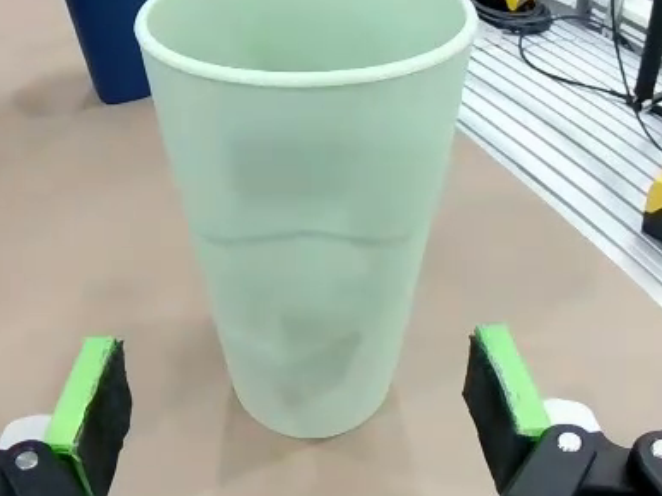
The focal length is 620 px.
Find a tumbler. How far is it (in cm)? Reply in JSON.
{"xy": [308, 183], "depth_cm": 13.8}
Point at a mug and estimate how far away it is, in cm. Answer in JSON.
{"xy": [120, 2], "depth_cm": 38.6}
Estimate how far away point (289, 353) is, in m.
0.185
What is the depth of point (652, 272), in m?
0.471
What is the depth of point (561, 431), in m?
0.094
